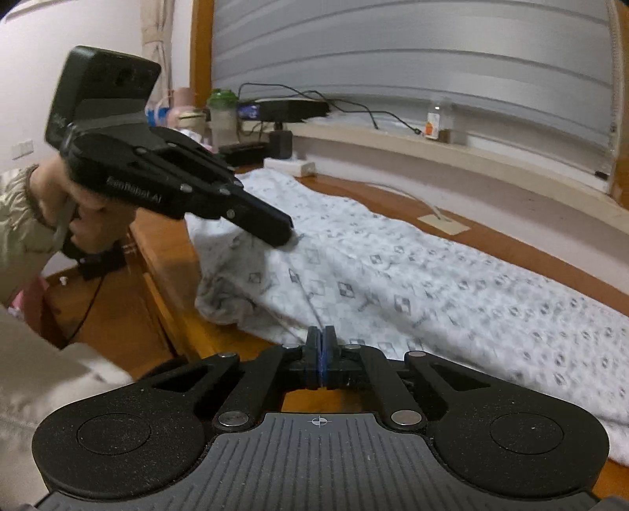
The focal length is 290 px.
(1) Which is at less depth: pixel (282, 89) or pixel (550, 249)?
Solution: Pixel (550, 249).
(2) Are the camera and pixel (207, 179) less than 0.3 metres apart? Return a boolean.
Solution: True
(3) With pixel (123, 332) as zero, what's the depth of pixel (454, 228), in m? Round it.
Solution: -0.76 metres.
